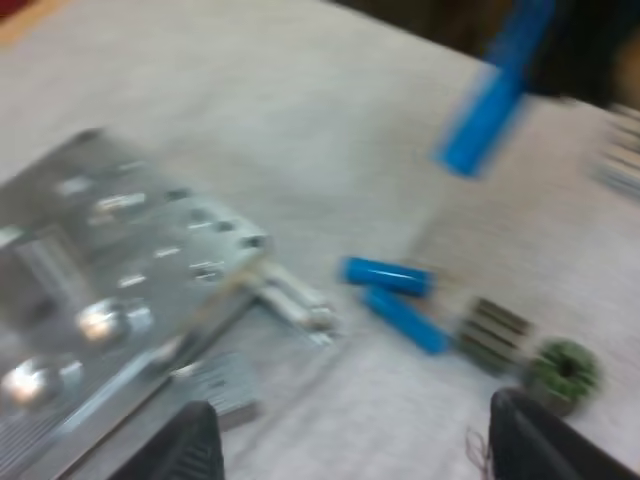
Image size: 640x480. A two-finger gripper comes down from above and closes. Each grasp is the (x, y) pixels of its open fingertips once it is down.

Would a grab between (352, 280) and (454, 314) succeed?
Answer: No

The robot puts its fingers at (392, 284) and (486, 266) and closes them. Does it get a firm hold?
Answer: No

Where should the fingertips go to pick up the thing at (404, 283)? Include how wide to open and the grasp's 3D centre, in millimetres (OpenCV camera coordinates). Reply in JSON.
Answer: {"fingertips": [[370, 326], [430, 266]], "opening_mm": 70, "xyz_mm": [51, 33, 447]}

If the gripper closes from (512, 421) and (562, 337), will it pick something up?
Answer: Yes

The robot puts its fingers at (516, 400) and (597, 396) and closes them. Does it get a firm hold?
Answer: Yes

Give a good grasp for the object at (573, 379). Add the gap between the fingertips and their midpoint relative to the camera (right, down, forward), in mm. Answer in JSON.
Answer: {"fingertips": [[512, 359], [596, 418]], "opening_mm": 61, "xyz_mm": [144, 89, 400]}

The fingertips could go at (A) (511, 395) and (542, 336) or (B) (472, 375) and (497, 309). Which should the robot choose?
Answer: B

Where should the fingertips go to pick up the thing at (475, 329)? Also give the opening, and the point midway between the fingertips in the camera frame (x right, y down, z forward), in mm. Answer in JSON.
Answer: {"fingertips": [[467, 386], [508, 302]], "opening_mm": 75, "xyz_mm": [108, 63, 420]}

